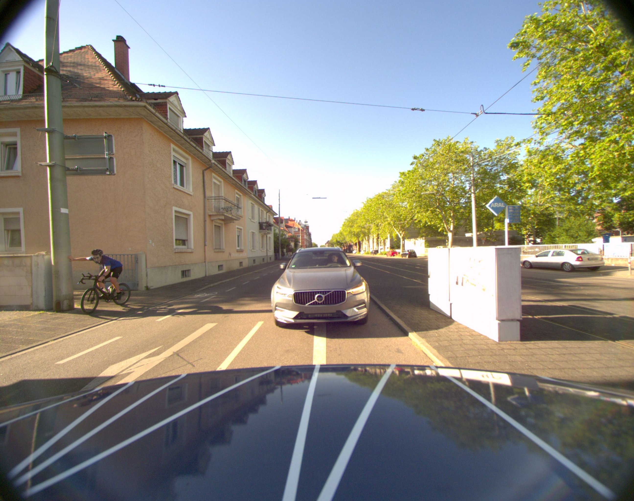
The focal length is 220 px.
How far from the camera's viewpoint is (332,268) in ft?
20.4

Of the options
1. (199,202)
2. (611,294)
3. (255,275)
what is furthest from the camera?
(255,275)

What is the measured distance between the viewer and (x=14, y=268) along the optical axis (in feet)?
19.0

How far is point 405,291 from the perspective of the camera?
8.04 meters

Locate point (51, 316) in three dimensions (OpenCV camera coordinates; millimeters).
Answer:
(-6888, 1631, 5758)

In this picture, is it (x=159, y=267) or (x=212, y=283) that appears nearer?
(x=159, y=267)

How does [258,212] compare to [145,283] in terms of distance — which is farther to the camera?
[258,212]

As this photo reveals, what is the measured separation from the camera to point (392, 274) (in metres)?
13.4

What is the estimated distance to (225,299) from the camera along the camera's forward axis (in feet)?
27.0

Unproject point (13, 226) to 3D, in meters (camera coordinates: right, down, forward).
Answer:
(-12.95, -1.11, 9.46)

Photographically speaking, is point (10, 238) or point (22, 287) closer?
point (22, 287)

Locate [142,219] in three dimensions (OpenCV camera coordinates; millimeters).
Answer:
(-7250, -1400, 9211)

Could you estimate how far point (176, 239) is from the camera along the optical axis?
38.2 feet

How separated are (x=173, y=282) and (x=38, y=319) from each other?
5.29 meters

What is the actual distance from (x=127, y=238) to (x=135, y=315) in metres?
4.49

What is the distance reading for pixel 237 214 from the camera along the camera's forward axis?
1698 centimetres

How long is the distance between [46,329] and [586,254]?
24069 millimetres

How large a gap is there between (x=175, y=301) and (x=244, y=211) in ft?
48.5

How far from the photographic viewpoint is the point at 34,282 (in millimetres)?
5772

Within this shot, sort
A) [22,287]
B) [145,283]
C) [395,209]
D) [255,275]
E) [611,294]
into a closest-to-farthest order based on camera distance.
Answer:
[22,287] → [611,294] → [145,283] → [255,275] → [395,209]

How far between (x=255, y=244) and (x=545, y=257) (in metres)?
24.7

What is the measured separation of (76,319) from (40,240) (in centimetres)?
660

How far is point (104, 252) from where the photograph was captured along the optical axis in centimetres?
924
